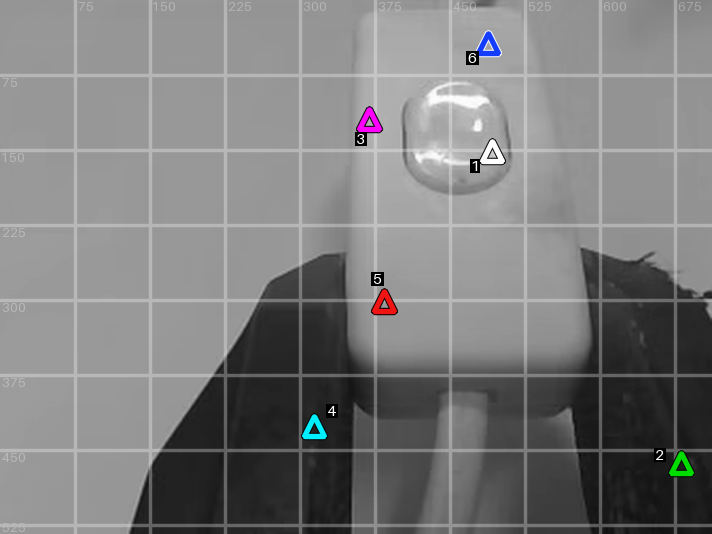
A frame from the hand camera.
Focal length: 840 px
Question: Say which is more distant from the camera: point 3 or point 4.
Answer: Between point 3 and point 4, the greater distance from the camera belongs to point 3.

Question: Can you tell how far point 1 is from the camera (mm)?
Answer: From the lens, point 1 is about 86 millimetres away.

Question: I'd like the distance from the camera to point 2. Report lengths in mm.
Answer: The distance from the camera to point 2 is 63 millimetres.

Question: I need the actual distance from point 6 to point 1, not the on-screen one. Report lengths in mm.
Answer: The direct distance between point 6 and point 1 works out to 21 millimetres.

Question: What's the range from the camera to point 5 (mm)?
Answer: In camera coordinates, point 5 has a depth of 80 millimetres.

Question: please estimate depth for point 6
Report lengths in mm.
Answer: The camera is separated from point 6 by 100 millimetres.

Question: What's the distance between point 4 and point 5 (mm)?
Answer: Measured in 3D, the distance from point 4 to point 5 is 17 millimetres.

